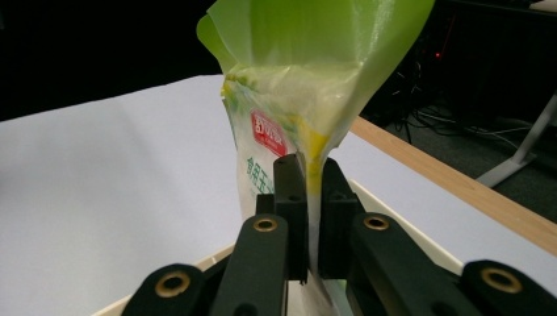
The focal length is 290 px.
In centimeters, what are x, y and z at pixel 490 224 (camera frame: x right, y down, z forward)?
(23.4, 7.3, 31.2)

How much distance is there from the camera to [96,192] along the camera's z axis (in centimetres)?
34.8

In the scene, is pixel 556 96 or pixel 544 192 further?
pixel 544 192

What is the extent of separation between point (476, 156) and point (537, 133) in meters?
0.270

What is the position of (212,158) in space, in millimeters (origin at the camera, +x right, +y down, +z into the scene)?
(-93, 1, 403)

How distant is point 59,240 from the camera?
0.294 m

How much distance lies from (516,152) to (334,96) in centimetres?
178.1

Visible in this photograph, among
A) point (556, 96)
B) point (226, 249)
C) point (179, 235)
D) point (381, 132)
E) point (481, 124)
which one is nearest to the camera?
point (226, 249)

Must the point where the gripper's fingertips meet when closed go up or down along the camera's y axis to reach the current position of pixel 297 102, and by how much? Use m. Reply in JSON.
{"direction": "up", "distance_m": 0.022}

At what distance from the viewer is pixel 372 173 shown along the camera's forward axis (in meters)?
0.379

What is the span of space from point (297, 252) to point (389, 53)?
5.5cm

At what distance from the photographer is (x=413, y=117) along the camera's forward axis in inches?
71.41

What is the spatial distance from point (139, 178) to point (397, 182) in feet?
1.089

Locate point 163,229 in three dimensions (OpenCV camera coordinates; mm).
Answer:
(-123, 77, 305)

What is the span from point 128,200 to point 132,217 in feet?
0.098

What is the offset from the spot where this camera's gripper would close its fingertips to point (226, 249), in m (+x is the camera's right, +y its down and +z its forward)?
(-0.050, 0.067, 0.117)

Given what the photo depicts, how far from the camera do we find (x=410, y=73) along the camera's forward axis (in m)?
1.750

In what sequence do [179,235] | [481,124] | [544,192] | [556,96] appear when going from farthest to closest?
[481,124], [544,192], [556,96], [179,235]

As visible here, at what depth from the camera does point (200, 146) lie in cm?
42.3

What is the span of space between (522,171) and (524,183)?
0.308ft

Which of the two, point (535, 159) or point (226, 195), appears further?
point (535, 159)

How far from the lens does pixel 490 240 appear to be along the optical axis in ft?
0.969

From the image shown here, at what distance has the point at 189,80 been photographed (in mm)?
609

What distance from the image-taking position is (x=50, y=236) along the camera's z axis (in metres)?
0.297

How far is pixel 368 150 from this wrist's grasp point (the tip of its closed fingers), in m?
0.329

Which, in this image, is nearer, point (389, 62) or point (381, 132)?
point (389, 62)

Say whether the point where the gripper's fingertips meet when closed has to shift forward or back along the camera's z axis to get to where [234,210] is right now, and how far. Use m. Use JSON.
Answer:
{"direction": "forward", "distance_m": 0.215}
